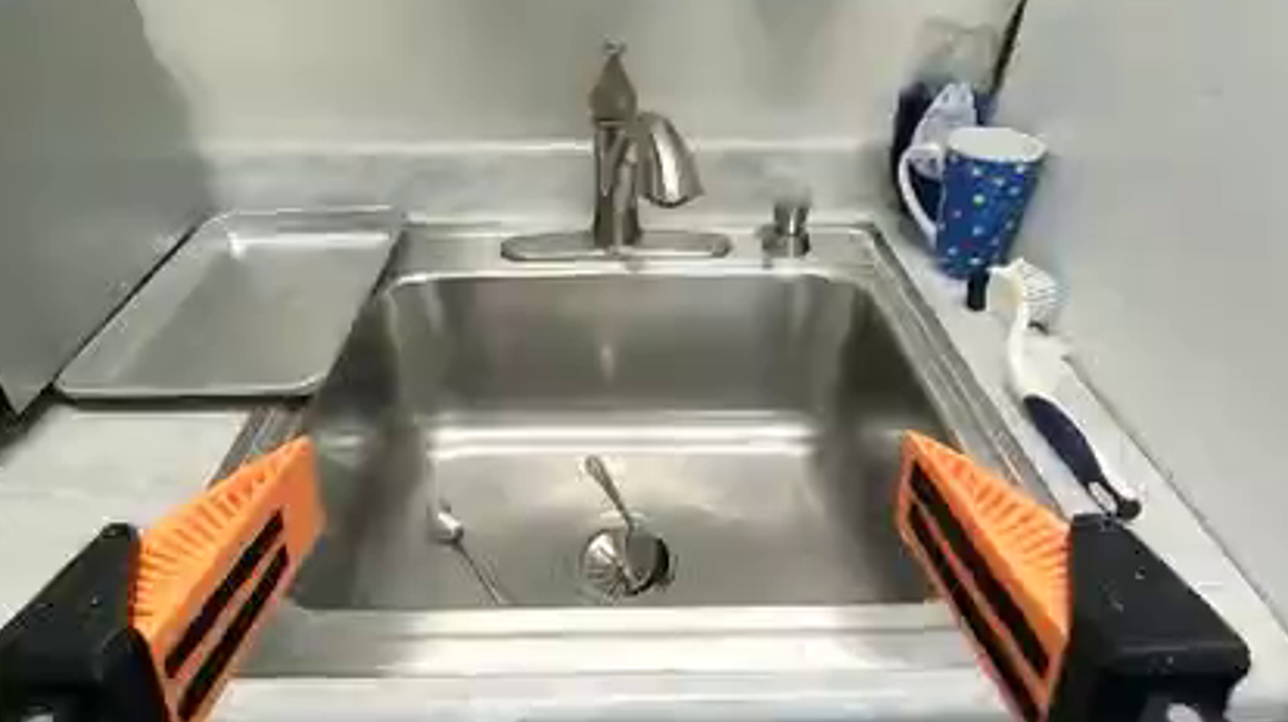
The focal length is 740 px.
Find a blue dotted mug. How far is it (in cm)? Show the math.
Pixel: (994, 163)
Edge pixels: (954, 131), (1010, 249)
Size in the image = √((1010 − 954)² + (249 − 131)²) = 131 px
Actual size ≈ 12.3 cm
Distance = focal length × actual size ÷ size in the image = 740 × 12.3 ÷ 131 = 69.5 cm
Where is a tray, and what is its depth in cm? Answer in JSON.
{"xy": [247, 315], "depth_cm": 70.1}
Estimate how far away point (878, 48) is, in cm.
78.0
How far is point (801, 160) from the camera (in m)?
0.824
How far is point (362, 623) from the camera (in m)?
0.443
